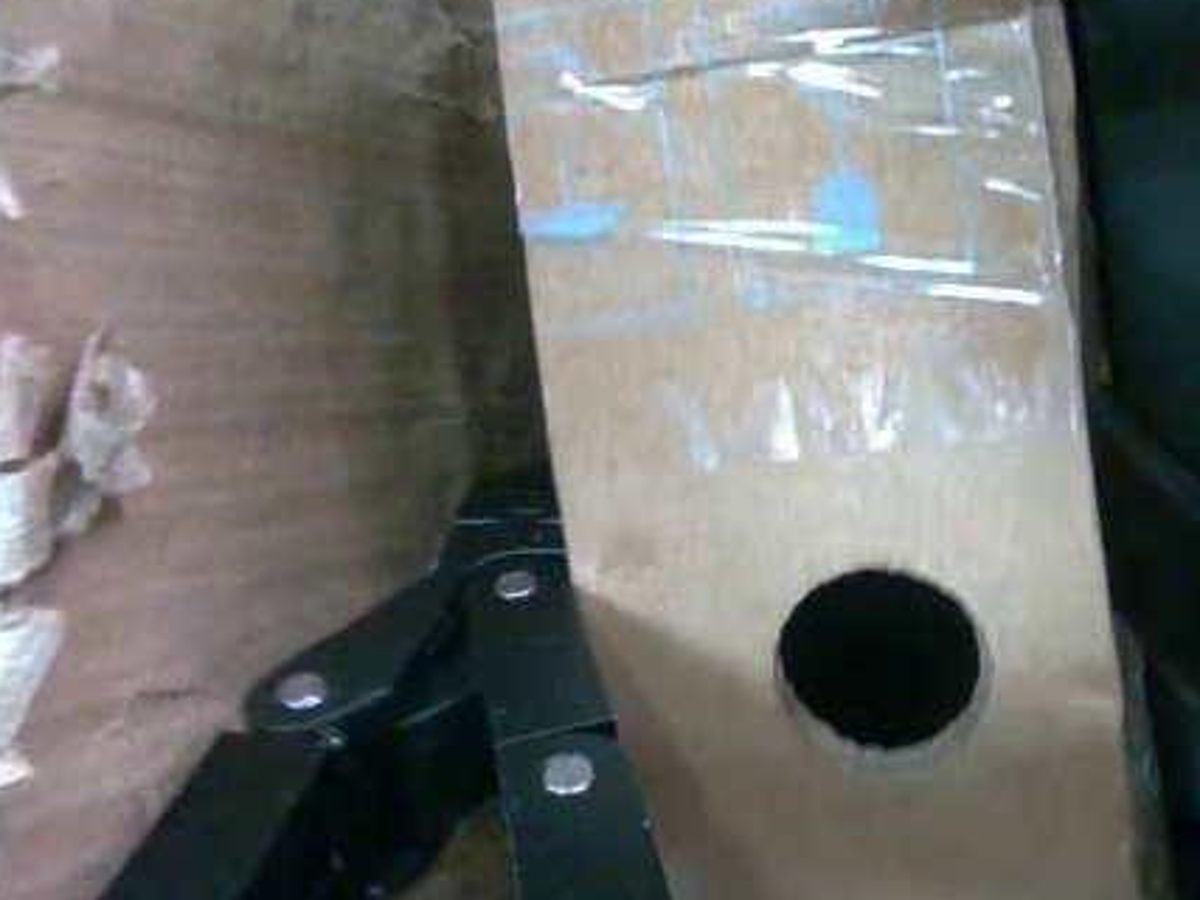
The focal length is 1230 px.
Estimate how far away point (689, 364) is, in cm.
12.6
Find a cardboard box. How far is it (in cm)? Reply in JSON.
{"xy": [810, 414], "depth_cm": 12.4}
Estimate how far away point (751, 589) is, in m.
0.126
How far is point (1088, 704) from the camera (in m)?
0.121
